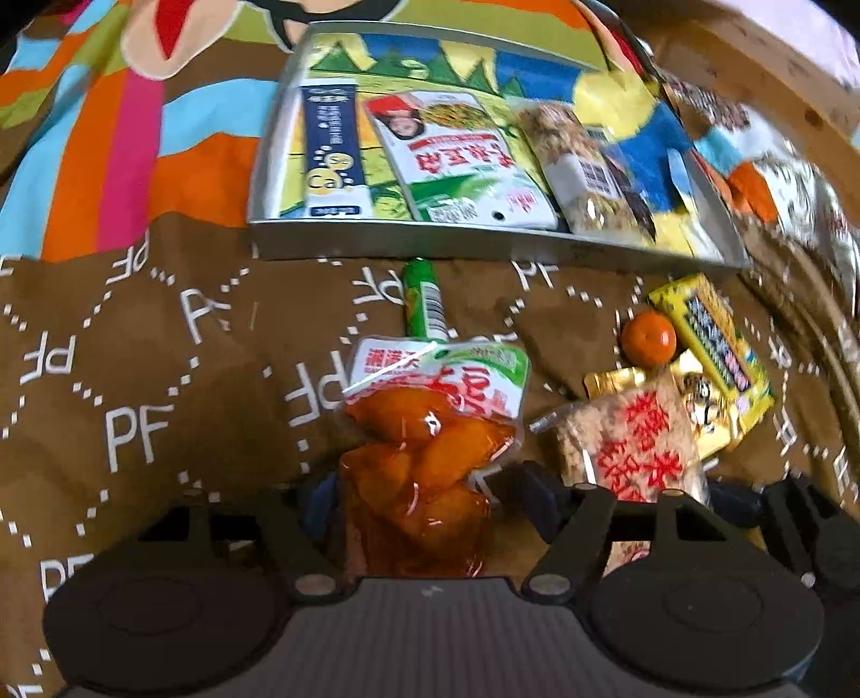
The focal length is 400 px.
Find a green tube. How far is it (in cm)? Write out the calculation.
Location: (424, 300)
Endpoints: (405, 305), (441, 298)
Apparent span = √((441 - 405)² + (305 - 298)²) = 37 px
True span ≈ 1.8 cm
Depth = focal length × true span / apparent span = 400 × 1.8 / 37 = 19.5 cm
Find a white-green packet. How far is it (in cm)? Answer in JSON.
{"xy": [457, 156], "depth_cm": 23.1}
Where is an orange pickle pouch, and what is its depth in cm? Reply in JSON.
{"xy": [430, 445], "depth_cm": 12.8}
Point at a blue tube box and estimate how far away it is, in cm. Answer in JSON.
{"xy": [330, 150], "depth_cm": 21.4}
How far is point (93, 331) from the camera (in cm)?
13.9
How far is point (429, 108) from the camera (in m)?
0.248
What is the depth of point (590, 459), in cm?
14.6
